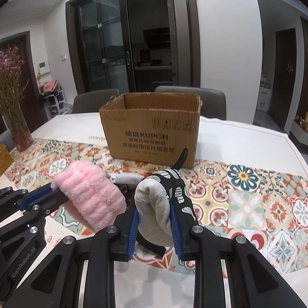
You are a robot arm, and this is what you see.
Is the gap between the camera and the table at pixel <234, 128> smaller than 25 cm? No
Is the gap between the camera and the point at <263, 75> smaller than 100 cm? No
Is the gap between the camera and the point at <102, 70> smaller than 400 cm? Yes
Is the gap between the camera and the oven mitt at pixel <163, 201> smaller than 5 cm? No
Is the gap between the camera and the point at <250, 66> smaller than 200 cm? Yes
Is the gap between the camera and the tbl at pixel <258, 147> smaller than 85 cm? Yes
